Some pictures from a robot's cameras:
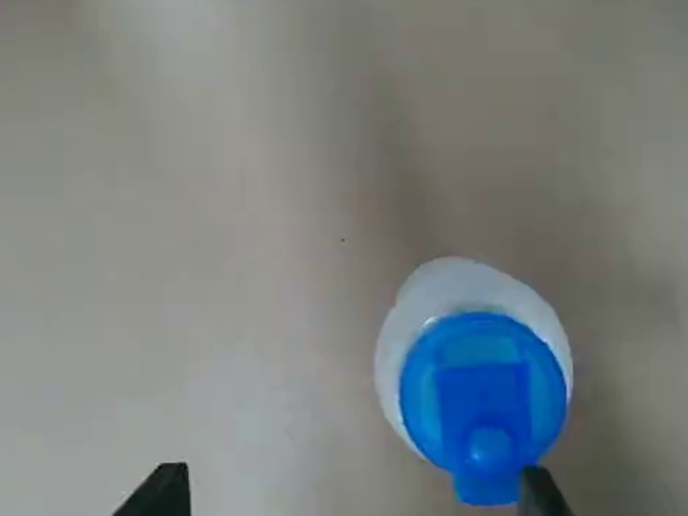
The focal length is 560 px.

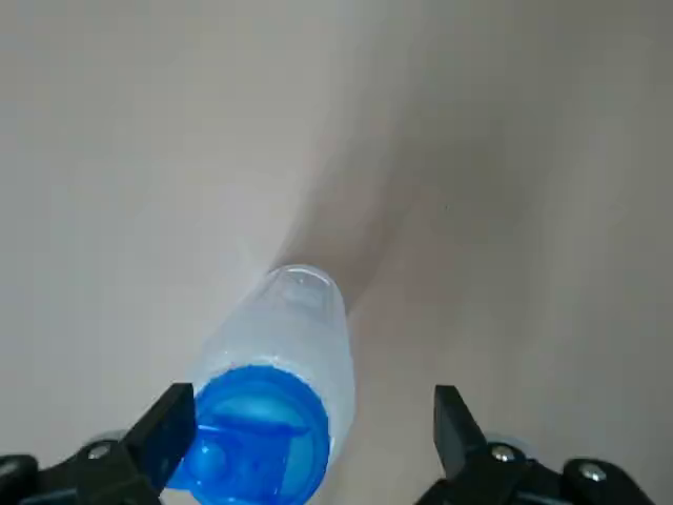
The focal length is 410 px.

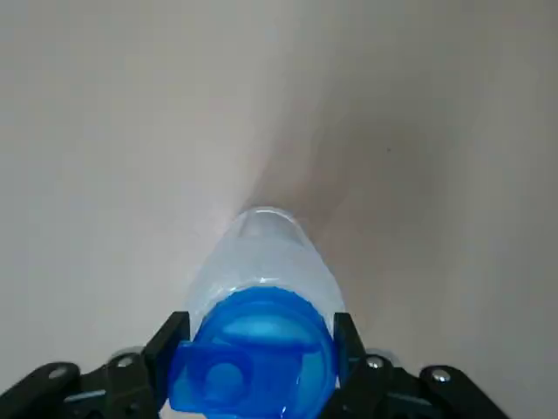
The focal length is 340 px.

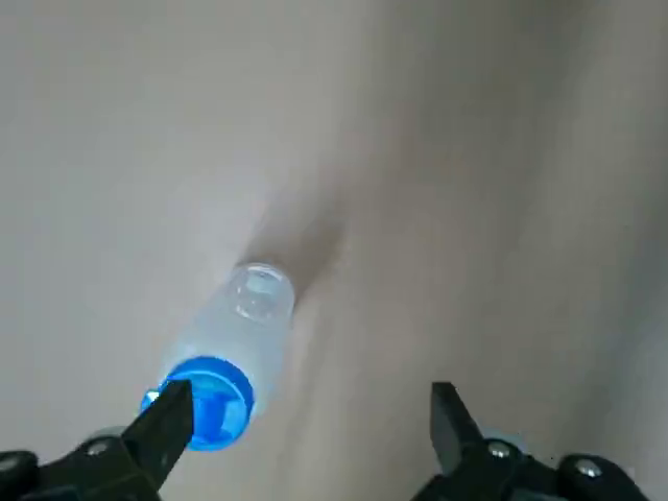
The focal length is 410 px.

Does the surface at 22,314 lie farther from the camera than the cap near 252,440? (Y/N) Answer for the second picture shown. Y
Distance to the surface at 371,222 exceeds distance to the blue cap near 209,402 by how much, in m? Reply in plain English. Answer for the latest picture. Approximately 0.230 metres.
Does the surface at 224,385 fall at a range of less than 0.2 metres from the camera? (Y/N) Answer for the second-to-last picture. Y
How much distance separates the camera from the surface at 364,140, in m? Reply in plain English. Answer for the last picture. Depth: 0.462 metres.
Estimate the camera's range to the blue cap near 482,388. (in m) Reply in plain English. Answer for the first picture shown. Roughly 0.194 metres.
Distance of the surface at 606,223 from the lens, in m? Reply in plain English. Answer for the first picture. Roughly 0.419 metres.
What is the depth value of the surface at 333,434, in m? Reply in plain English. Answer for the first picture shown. The camera is 0.454 metres from the surface at 333,434.
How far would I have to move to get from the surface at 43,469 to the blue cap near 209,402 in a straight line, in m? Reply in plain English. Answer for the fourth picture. Around 0.157 metres.
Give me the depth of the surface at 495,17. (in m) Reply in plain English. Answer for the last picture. Looks like 0.443 metres.
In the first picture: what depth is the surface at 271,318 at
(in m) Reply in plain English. Maybe 0.460 metres.
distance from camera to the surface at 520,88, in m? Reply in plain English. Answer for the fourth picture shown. 0.459 metres or so.
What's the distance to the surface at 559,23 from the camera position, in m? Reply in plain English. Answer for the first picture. I'd say 0.422 metres.
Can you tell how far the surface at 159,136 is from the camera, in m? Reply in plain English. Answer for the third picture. It's about 0.361 metres away.
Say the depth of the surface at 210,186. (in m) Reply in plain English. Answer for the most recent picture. Roughly 0.464 metres from the viewpoint.
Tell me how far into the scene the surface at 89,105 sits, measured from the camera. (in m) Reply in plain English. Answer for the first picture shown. Maybe 0.479 metres.
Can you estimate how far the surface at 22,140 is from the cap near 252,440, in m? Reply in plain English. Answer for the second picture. 0.385 metres
